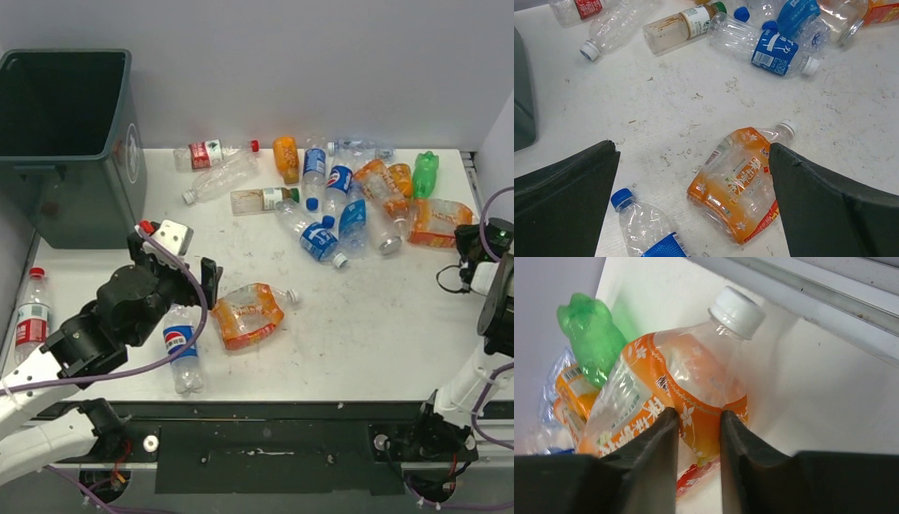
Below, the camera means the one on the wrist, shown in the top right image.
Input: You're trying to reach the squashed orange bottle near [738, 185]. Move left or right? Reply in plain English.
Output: In the photo, the squashed orange bottle near [738, 185] is found to the right of the gripper.
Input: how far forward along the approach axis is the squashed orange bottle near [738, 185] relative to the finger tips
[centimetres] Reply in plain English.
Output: Counting only the direction the gripper points, the squashed orange bottle near [738, 185] is ahead of the jaw tips by 6.3 cm.
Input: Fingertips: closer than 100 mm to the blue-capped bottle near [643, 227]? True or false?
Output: false
